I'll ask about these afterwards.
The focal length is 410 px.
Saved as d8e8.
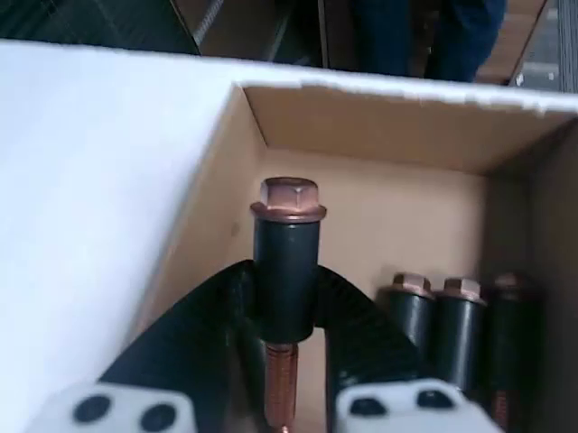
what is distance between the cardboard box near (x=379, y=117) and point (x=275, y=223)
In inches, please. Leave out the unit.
4.0
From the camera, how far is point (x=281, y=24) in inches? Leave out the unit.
51.6
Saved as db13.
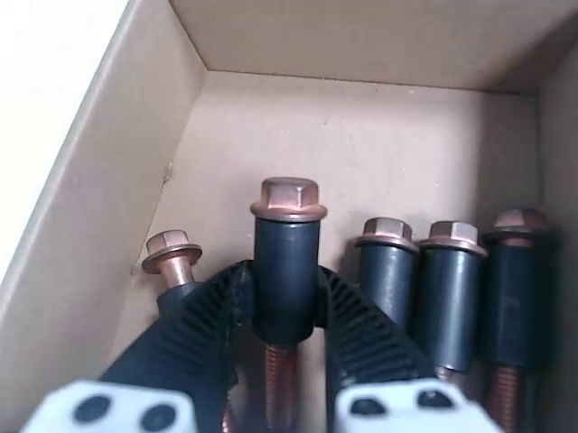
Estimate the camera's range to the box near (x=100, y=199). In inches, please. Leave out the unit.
5.5
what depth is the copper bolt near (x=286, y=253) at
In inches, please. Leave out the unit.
4.5
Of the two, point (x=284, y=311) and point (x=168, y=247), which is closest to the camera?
point (x=284, y=311)
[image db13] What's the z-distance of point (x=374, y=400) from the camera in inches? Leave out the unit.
3.1
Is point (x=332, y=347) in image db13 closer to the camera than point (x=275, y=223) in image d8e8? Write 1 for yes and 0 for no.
1
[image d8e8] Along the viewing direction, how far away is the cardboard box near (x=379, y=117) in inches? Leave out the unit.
7.6
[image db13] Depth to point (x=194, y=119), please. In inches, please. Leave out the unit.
7.0
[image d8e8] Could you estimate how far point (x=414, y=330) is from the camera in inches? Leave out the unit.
6.4
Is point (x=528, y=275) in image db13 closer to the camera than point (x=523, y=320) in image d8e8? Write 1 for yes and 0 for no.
1
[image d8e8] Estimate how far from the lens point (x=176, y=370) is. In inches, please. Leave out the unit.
3.3
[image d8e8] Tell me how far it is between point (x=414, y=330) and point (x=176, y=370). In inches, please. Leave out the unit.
4.2
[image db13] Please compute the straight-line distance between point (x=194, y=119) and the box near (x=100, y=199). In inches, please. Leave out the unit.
2.3
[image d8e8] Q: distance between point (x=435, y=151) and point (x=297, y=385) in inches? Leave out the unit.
5.1
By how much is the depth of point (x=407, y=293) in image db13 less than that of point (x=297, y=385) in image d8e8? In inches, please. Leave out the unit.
1.9
